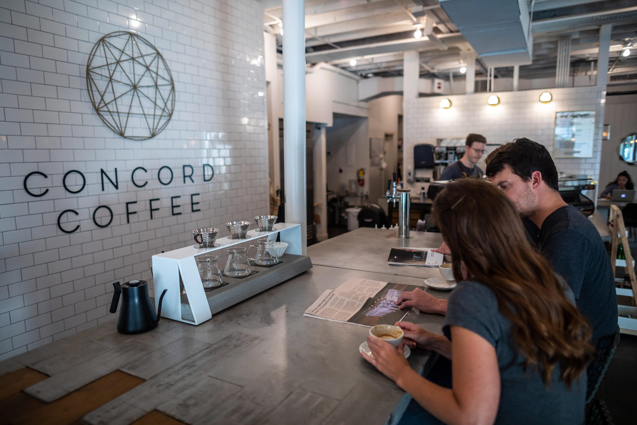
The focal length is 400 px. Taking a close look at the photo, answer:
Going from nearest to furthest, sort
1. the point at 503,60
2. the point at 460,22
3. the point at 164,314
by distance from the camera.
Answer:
the point at 164,314, the point at 460,22, the point at 503,60

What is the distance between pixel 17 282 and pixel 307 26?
5090mm

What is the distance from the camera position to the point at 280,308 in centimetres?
205

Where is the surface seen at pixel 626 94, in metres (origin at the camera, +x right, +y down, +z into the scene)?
(7.71, -2.96, 10.12)

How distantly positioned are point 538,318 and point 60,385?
1554mm

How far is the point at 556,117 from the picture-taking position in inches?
274

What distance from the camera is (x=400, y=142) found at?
12.3 m

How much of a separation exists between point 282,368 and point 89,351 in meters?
0.80

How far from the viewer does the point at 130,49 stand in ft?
10.9

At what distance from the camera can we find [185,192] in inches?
154

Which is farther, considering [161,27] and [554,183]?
[161,27]

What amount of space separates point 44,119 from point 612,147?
11974 mm

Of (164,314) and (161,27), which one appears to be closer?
(164,314)

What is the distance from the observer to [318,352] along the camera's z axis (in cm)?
158

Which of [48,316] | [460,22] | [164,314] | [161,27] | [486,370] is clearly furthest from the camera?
[460,22]

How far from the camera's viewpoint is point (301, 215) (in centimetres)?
328

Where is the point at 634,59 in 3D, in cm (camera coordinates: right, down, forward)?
(653, -316, 834)

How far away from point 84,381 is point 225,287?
0.75 metres

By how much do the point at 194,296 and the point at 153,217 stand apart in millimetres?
2037

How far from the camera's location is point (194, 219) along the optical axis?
4027mm

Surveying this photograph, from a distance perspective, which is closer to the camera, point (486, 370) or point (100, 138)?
point (486, 370)

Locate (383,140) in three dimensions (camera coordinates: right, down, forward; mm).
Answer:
(1778, -1956, 11031)

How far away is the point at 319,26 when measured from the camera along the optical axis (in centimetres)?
639
